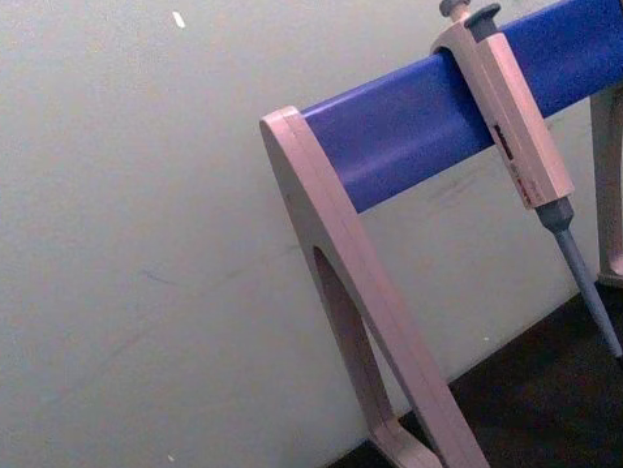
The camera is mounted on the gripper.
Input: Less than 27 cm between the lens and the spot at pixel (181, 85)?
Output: No.
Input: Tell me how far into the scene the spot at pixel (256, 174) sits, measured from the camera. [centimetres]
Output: Around 37.2 cm.
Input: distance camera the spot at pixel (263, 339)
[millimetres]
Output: The depth is 399 mm.
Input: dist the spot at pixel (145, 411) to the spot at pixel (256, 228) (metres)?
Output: 0.158 m or so.
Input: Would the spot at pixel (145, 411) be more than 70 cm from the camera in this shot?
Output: No.
